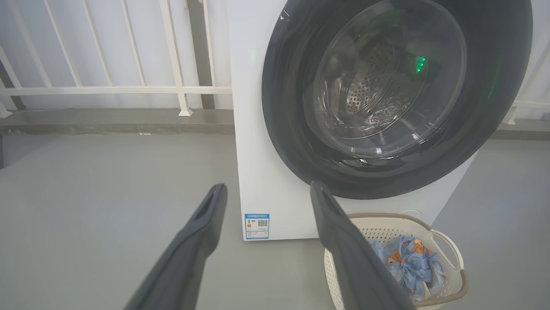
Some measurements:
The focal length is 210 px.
Which has the larger distance to the camera, the spot at (90, 23) or the spot at (98, 230)?
the spot at (90, 23)
Farther one, the spot at (258, 296) or the spot at (151, 136)?
the spot at (151, 136)
Which is farther away in this picture, the spot at (36, 241) or the spot at (428, 114)?
the spot at (36, 241)
What depth does the camera see the spot at (380, 98) at? [millimeters]
462 millimeters
Distance, the spot at (380, 98) to the spot at (258, 296)? [millimeters]
531 millimeters
